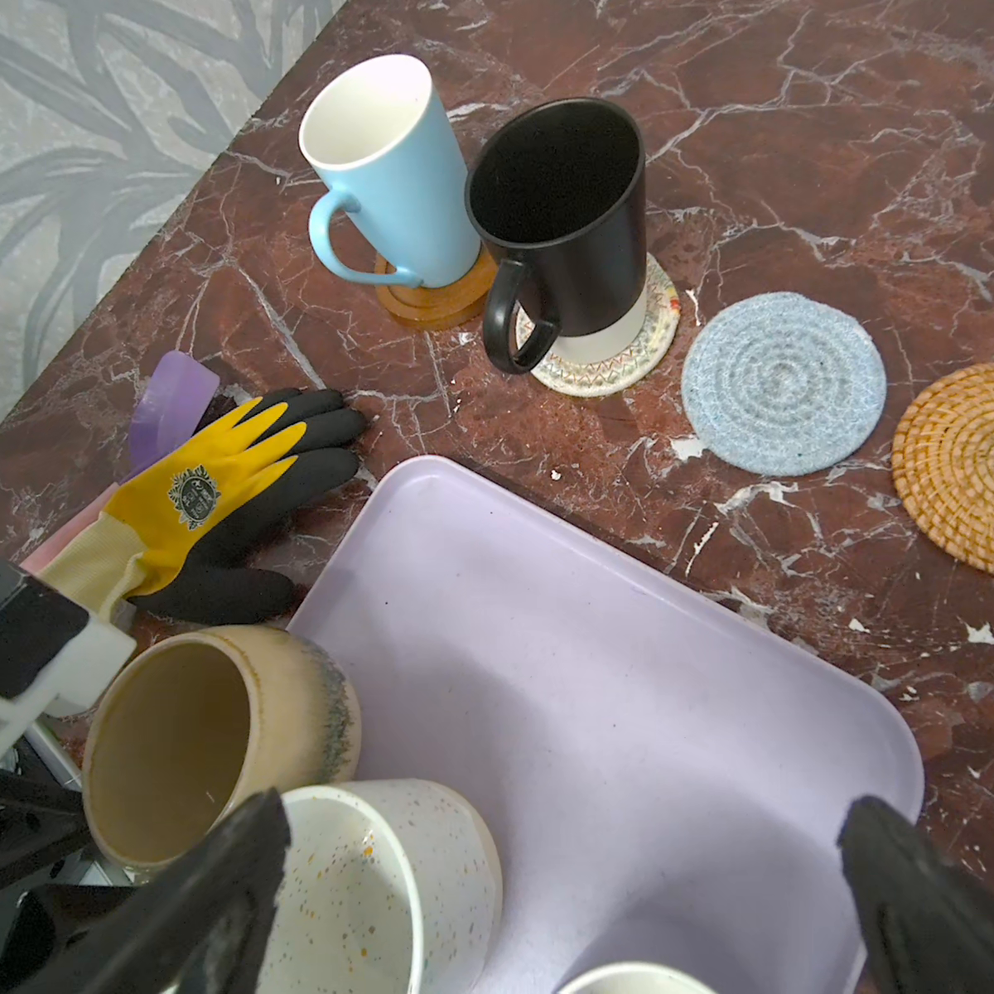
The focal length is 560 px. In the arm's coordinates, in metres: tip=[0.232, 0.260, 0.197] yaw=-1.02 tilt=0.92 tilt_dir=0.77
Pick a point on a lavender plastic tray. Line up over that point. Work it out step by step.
Lavender plastic tray: at (662, 754)
Going straight down, the gripper lands at: (659, 786)
Gap right in the picture ~ 0.002 m
Gap up in the picture ~ 0.013 m
Picture right, in the arm's axes = (cos(yaw), sin(yaw)) = (cos(-1.02), sin(-1.02)) = (0.523, -0.852)
Picture up, in the arm's axes = (-sin(yaw), cos(yaw)) = (0.852, 0.523)
Move = gap right * picture right + gap up * picture up = 0.002 * (0.523, -0.852) + 0.013 * (0.852, 0.523) = (0.012, 0.005) m
Target = tip + move = (0.232, 0.260) + (0.012, 0.005) = (0.244, 0.265) m
Length of the move = sqrt(0.012**2 + 0.005**2) = 0.013 m
Lined up to begin with (within 0.02 m)? 0.013 < 0.02, so yes
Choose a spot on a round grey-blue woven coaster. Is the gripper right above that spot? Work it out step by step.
Round grey-blue woven coaster: at (784, 378)
Going straight down, the gripper lands at: (659, 786)
Gap right in the picture ~ 0.084 m
Gap up in the picture ~ 0.191 m
Picture right, in the arm's axes = (cos(yaw), sin(yaw)) = (cos(-1.02), sin(-1.02)) = (0.523, -0.852)
Picture up, in the arm's axes = (-sin(yaw), cos(yaw)) = (0.852, 0.523)
Move = gap right * picture right + gap up * picture up = 0.084 * (0.523, -0.852) + 0.191 * (0.852, 0.523) = (0.207, 0.028) m
Target = tip + move = (0.232, 0.260) + (0.207, 0.028) = (0.439, 0.288) m
Length of the move = sqrt(0.207**2 + 0.028**2) = 0.209 m
Lined up (within 0.02 m)? 0.209 >= 0.02, so no
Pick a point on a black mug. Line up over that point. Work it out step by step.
Black mug: at (557, 205)
Going straight down, the gripper lands at: (659, 786)
Gap right in the picture ~ -0.028 m
Gap up in the picture ~ 0.283 m
Picture right, in the arm's axes = (cos(yaw), sin(yaw)) = (cos(-1.02), sin(-1.02)) = (0.523, -0.852)
Picture up, in the arm's axes = (-sin(yaw), cos(yaw)) = (0.852, 0.523)
Move = gap right * picture right + gap up * picture up = -0.028 * (0.523, -0.852) + 0.283 * (0.852, 0.523) = (0.226, 0.172) m
Target = tip + move = (0.232, 0.260) + (0.226, 0.172) = (0.458, 0.432) m
Length of the move = sqrt(0.226**2 + 0.172**2) = 0.284 m
Lined up to begin with (within 0.02 m)? 0.284 >= 0.02, so no
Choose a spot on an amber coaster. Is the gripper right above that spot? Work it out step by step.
Amber coaster: at (430, 308)
Going straight down, the gripper lands at: (659, 786)
Gap right in the picture ~ -0.134 m
Gap up in the picture ~ 0.282 m
Picture right, in the arm's axes = (cos(yaw), sin(yaw)) = (cos(-1.02), sin(-1.02)) = (0.523, -0.852)
Picture up, in the arm's axes = (-sin(yaw), cos(yaw)) = (0.852, 0.523)
Move = gap right * picture right + gap up * picture up = -0.134 * (0.523, -0.852) + 0.282 * (0.852, 0.523) = (0.170, 0.262) m
Target = tip + move = (0.232, 0.260) + (0.170, 0.262) = (0.402, 0.522) m
Length of the move = sqrt(0.170**2 + 0.262**2) = 0.312 m
Lined up (within 0.02 m)? 0.312 >= 0.02, so no
